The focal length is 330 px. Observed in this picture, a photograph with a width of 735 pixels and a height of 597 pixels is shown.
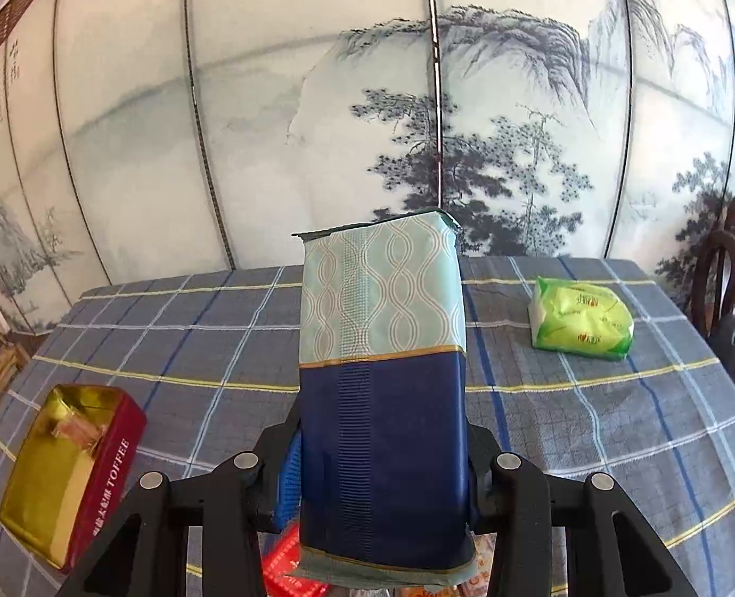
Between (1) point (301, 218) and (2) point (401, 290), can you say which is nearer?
(2) point (401, 290)

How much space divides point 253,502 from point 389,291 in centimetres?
6.9

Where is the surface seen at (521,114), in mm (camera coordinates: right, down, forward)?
(307, -377, 533)

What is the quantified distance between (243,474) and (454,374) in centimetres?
6.0

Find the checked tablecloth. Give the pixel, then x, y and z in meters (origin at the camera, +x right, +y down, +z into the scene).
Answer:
[614, 432], at (0.258, 0.138, 0.250)

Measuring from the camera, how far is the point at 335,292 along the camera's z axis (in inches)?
4.18

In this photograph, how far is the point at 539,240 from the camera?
0.701 metres

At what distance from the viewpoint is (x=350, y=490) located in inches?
3.08

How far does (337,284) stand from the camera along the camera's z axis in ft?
0.351

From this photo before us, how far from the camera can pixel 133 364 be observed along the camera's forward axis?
1.312 ft

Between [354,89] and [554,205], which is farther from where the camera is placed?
[554,205]

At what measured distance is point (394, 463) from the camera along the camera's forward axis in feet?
0.254

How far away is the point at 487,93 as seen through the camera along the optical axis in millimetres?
512

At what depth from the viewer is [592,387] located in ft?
0.997

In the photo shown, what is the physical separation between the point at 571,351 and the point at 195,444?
0.451 meters

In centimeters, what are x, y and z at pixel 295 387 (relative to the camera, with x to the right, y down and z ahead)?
(-8.1, 9.9, 35.4)

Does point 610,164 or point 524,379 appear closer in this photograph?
point 524,379

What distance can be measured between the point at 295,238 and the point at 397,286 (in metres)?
0.663
